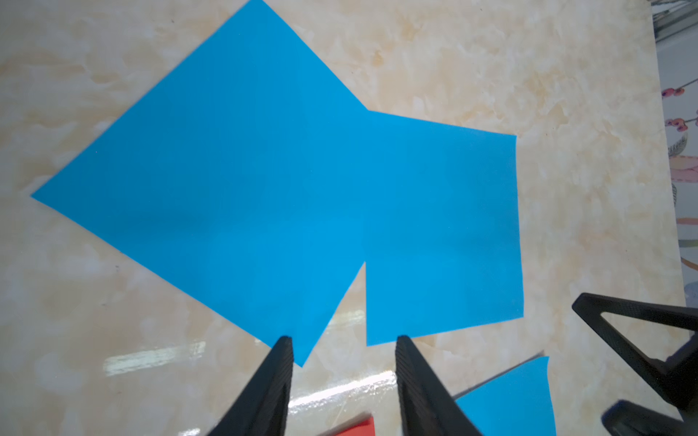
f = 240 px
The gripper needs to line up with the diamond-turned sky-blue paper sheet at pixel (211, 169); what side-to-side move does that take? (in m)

0.09 to the left

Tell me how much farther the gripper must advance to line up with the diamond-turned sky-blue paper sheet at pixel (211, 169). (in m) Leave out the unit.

0.10

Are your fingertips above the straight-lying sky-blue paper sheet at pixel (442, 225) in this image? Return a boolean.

false

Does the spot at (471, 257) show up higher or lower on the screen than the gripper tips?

higher

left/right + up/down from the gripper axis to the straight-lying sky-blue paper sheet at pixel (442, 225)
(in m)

0.09 to the right; 0.03 down

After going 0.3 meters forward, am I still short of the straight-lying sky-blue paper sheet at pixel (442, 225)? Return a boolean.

false

